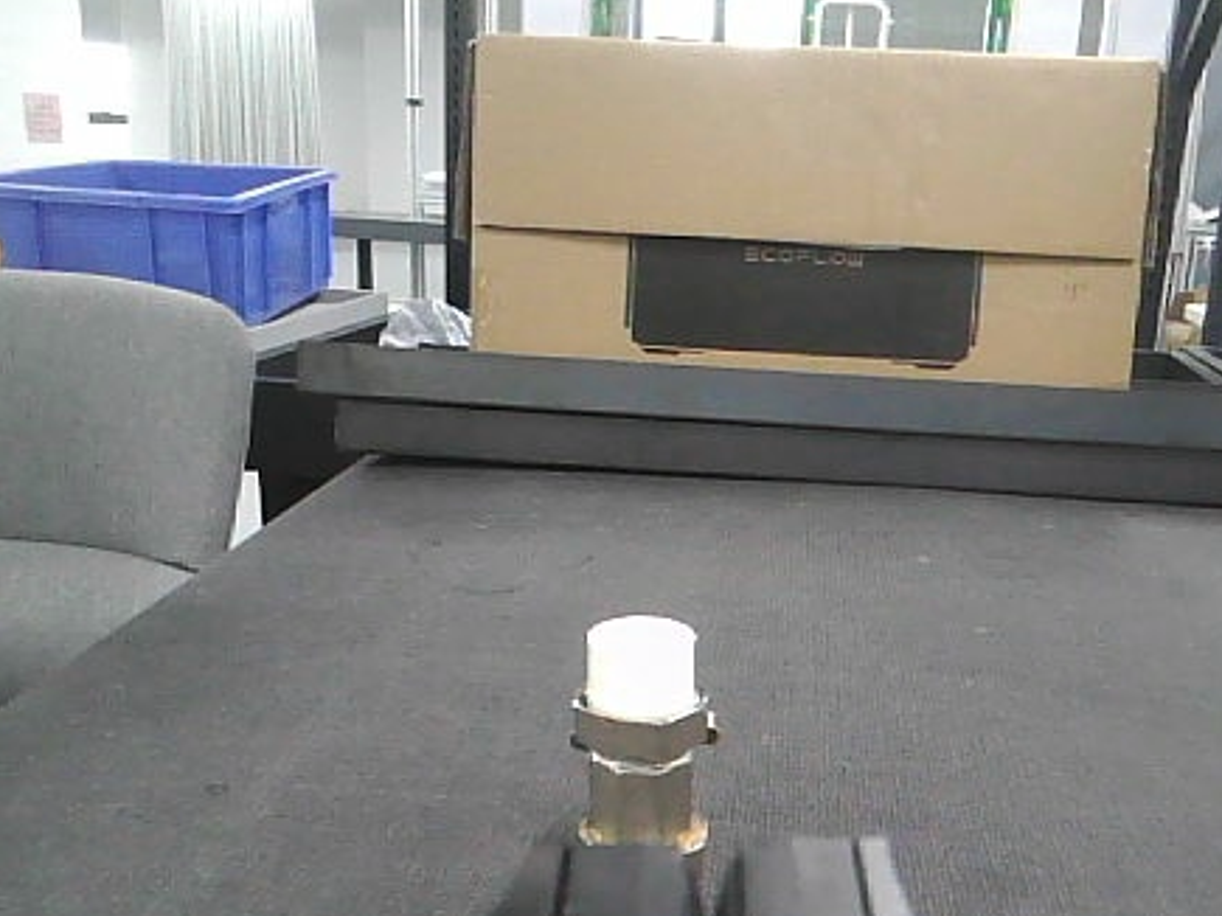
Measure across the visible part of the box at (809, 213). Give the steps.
True size ≈ 21.0 cm
Opposite edges: (803, 365), (817, 48)
Apparent size = √((817 - 803)² + (365 - 48)²) = 317 px
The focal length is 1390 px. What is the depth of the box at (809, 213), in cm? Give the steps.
Distance = focal length · true size / apparent size = 1390 · 21.0 / 317 = 92.1 cm
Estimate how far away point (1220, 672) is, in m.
0.651
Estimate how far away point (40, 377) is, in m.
1.119
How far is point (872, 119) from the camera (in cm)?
88.5
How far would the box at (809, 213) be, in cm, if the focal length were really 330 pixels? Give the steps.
Distance = focal length · true size / apparent size = 330 · 21.0 / 317 = 21.9 cm
